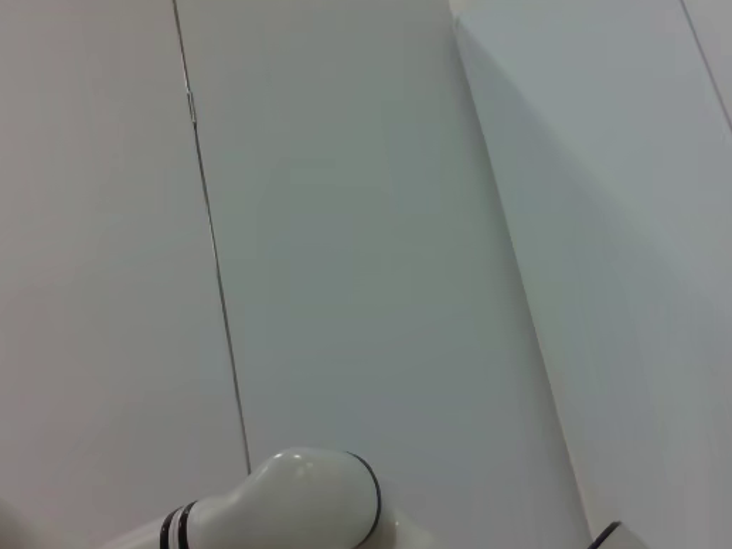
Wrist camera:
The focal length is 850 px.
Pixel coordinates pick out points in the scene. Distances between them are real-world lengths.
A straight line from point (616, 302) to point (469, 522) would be 31.6 cm long.
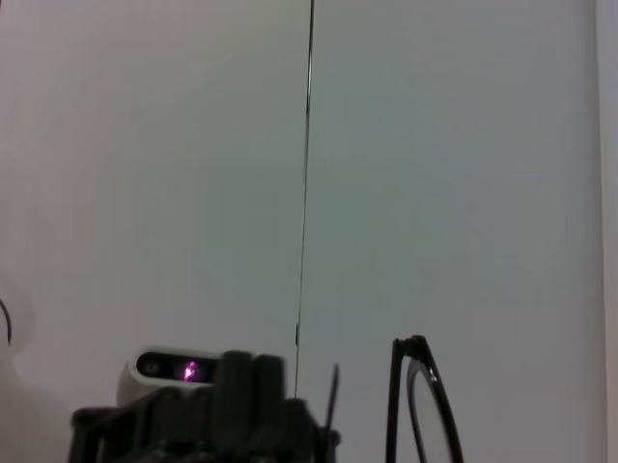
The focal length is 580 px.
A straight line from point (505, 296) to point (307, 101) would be 29.8 cm long.
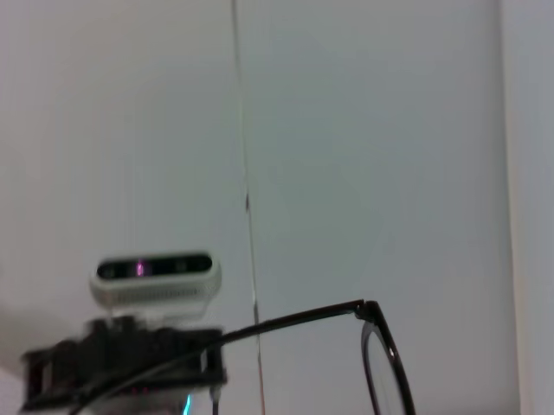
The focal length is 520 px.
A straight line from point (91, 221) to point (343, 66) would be 36.0 cm long.
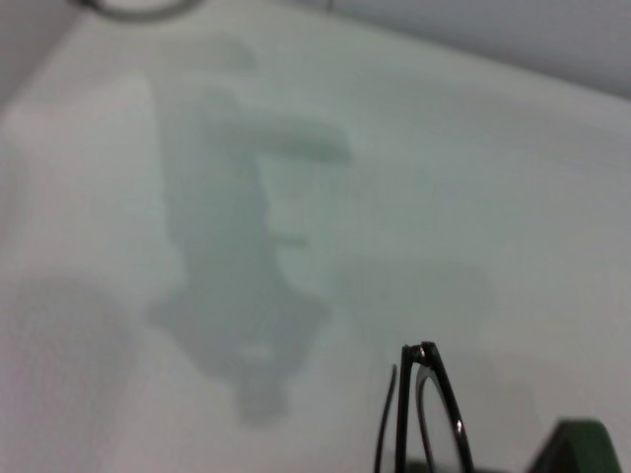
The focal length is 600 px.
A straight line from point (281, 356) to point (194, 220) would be 8.6 cm long.
